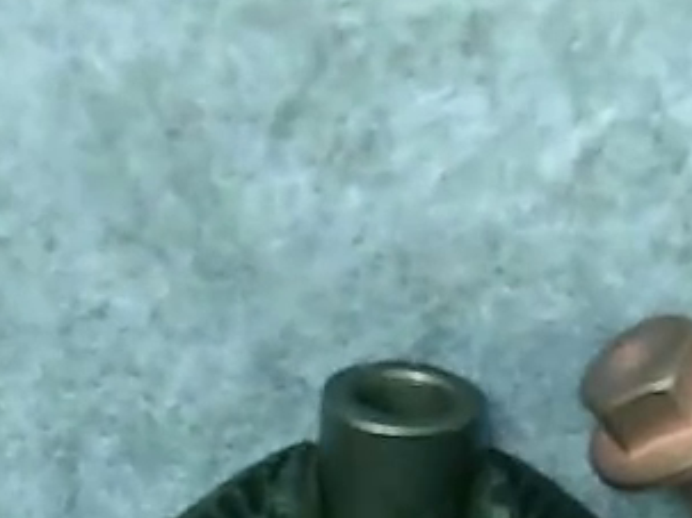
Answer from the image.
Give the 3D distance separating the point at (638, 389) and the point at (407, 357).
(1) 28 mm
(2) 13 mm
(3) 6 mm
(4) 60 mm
(1)
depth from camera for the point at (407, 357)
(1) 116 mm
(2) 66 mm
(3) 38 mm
(1)
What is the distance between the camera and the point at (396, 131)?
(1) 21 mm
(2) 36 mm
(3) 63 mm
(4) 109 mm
(4)
